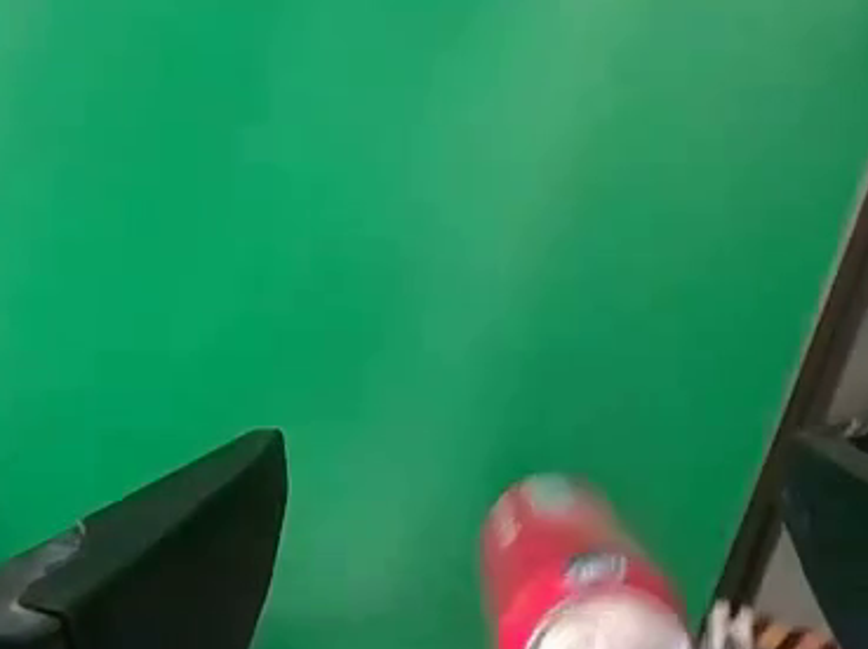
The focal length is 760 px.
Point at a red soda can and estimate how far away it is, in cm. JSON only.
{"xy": [584, 605], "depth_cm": 23.3}
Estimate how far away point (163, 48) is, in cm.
33.1
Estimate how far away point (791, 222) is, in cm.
35.0
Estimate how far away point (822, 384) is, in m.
0.358
